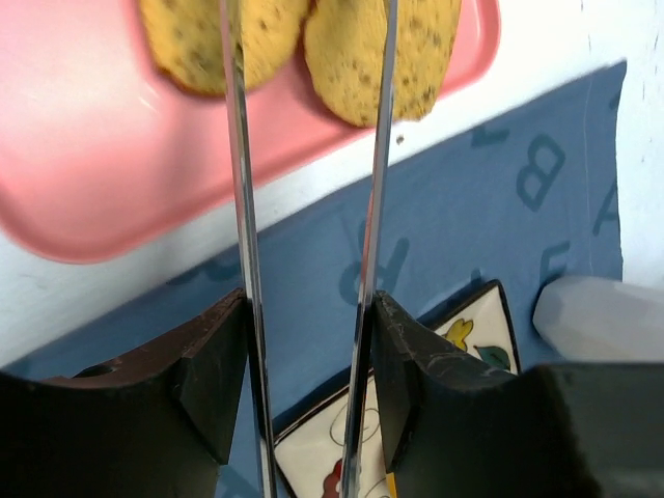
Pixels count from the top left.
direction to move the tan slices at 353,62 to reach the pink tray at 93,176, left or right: left
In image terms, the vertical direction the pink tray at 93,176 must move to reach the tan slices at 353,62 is up.
